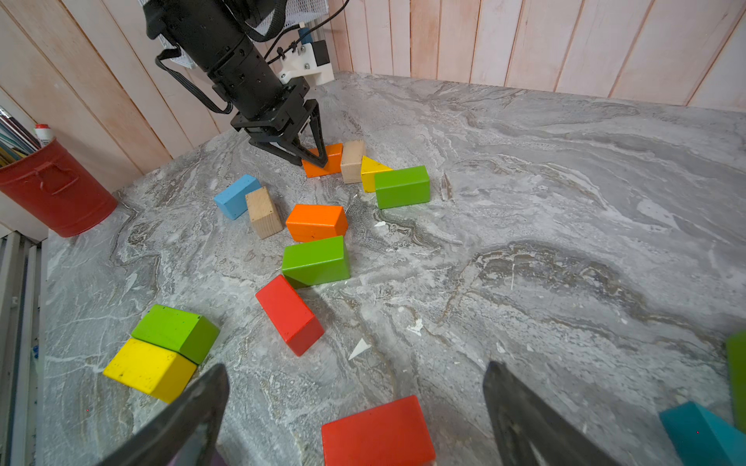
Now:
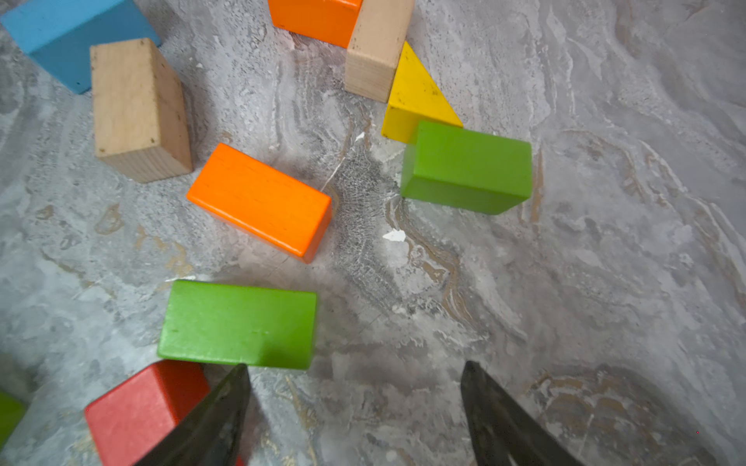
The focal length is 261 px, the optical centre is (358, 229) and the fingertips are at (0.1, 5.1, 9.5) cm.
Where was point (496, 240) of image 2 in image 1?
[432, 211]
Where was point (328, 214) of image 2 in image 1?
[344, 217]
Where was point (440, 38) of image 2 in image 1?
[384, 154]
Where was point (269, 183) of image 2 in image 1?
[317, 208]
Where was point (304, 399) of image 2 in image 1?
[348, 296]
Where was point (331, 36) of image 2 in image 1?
[334, 168]
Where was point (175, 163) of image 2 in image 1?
[277, 223]
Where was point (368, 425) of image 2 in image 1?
[385, 299]
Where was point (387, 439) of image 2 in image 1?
[397, 303]
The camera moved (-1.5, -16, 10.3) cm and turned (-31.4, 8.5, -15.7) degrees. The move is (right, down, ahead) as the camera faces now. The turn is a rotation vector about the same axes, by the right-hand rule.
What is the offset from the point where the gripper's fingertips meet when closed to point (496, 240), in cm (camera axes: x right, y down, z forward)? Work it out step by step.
Match in image 1: (432, 211)
Lens distortion: small
Corrected for the turn = (432, 211) rotated by (31.4, -8.5, 15.7) degrees = (425, 71)
Parallax in y = 71 − 240 = -169 px
Pixels from centre = 71 − 229 = -158 px
Depth = (focal length × move down − pixels from centre × move ahead) ÷ parallax = (261 × (-16) − (-158) × 10.3) ÷ (-169) = (-4176 − (-1627.4)) ÷ (-169) = -2548.6 ÷ (-169) = 15.1 cm
Right of the camera = (x − centre x) × depth ÷ focal length = (496 − 358) × 15.1 ÷ 261 = 8.0 cm
Down from the camera = (y − centre y) × depth ÷ focal length = (240 − 229) × 15.1 ÷ 261 = 0.6 cm
From the fingertips = (right, down, depth) − fingertips = (8.0, 0.6, 15.1) − (0.1, 5.1, 9.5) = (7.9, -4.5, 5.6) cm
Between the fingers? no
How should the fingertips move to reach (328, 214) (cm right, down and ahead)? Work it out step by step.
Match in image 1: (344, 217)
Lens distortion: small
Corrected for the turn = (344, 217) rotated by (31.4, -8.5, 15.7) degrees = (325, 42)
Parallax in y = 42 − 214 = -172 px
Pixels from centre = 42 − 229 = -187 px
Depth = (focal length × move down − pixels from centre × move ahead) ÷ parallax = (261 × (-16) − (-187) × 10.3) ÷ (-172) = (-4176 − (-1926.1)) ÷ (-172) = -2249.9 ÷ (-172) = 13.1 cm
Right of the camera = (x − centre x) × depth ÷ focal length = (328 − 358) × 13.1 ÷ 261 = -1.5 cm
Down from the camera = (y − centre y) × depth ÷ focal length = (214 − 229) × 13.1 ÷ 261 = -0.8 cm
From the fingertips = (right, down, depth) − fingertips = (-1.5, -0.8, 13.1) − (0.1, 5.1, 9.5) = (-1.6, -5.9, 3.6) cm
Between the fingers? no
